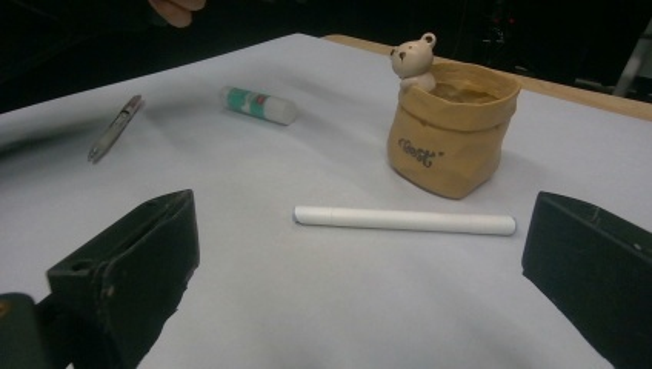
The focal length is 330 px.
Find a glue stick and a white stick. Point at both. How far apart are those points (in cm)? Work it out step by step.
Glue stick: at (269, 108), depth ≈ 34.7 cm
White stick: at (311, 216), depth ≈ 22.8 cm
Offset across the image ≈ 11.2 cm
Depth offset = 34.7 - 22.8 = 11.9 cm
Distance = √(offset across the image² + depth offset²) = √(11.2² + 11.9²) = 16.3 cm
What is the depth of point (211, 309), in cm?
18.7
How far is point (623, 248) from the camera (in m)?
0.06
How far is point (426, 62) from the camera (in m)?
0.22
